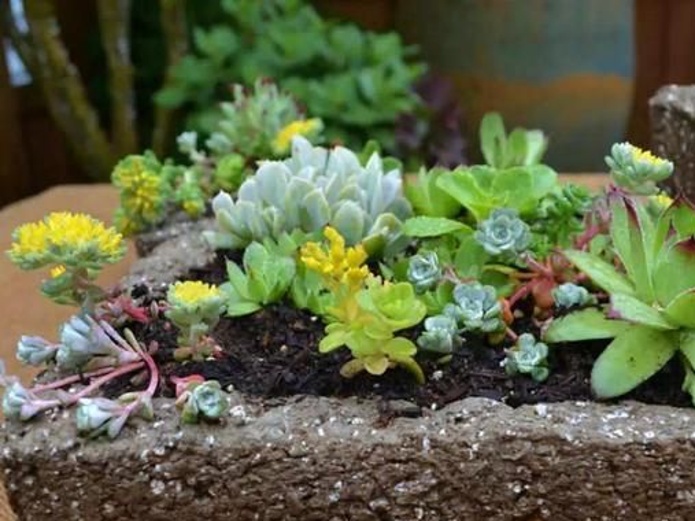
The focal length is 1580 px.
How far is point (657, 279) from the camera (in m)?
0.55
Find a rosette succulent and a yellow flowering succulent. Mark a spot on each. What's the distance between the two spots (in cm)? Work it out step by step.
Rosette succulent: at (686, 302), depth ≈ 53.3 cm
Yellow flowering succulent: at (67, 254), depth ≈ 54.4 cm
Difference in the image plane ≈ 21.2 cm
Depth difference = 54.4 − 53.3 = 1.1 cm
Straight-line distance = √(difference in the image plane² + depth difference²) = √(21.2² + 1.1²) = 21.2 cm
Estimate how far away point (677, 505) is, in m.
0.53
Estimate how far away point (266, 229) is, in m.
0.63
